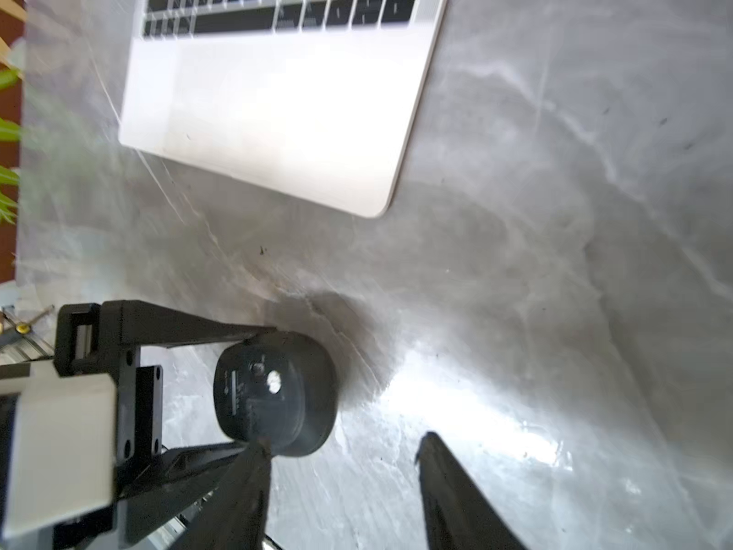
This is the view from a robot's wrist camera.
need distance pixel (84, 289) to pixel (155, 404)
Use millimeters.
288
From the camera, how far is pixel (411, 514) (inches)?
6.8
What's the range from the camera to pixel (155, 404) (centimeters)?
17.6
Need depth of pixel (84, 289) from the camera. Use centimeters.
35.3
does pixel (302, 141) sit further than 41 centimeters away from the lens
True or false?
false
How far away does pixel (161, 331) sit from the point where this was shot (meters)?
0.149
